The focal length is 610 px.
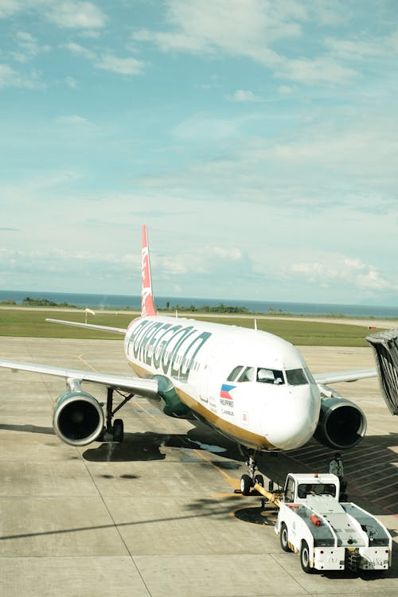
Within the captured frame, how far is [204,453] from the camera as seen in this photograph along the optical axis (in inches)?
883

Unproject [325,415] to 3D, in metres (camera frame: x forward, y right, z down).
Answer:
(20.12, 4.19, 3.87)

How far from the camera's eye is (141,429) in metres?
26.2

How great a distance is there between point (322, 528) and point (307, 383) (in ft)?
14.7

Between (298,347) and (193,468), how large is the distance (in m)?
49.0

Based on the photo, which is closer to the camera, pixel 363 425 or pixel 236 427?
pixel 236 427

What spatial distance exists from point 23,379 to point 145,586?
96.5ft

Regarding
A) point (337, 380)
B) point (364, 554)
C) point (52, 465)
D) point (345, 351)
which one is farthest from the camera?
point (345, 351)

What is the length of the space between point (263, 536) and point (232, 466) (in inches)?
245

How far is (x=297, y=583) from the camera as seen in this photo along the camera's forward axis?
11898 mm

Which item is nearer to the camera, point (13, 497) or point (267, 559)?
point (267, 559)

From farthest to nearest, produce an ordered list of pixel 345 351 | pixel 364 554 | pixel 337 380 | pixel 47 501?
pixel 345 351 → pixel 337 380 → pixel 47 501 → pixel 364 554

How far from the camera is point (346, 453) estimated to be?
23938 millimetres

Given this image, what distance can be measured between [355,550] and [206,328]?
38.8 ft

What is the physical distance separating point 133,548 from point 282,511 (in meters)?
3.43

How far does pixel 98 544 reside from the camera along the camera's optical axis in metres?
13.4

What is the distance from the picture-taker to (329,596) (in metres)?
11.4

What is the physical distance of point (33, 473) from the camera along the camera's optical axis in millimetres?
18812

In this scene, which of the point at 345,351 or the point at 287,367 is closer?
the point at 287,367

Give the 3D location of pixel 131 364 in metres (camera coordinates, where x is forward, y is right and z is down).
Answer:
(30.34, -3.34, 3.30)

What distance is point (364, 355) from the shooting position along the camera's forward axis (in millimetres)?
63688

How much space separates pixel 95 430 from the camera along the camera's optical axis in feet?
64.8

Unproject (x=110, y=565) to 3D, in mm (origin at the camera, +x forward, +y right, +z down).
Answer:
(12289, -1787, 5377)
